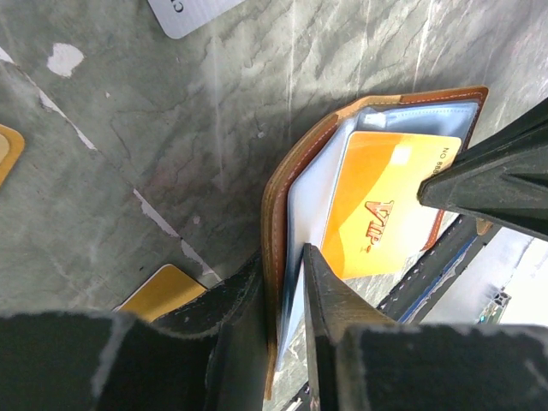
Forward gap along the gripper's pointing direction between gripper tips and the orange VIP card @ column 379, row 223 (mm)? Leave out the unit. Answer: 33
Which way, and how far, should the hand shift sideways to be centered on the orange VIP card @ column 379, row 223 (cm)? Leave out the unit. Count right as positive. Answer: +4.4
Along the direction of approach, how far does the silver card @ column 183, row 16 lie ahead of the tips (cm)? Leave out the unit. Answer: 1.1
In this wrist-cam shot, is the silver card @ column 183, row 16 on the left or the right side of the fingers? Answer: left
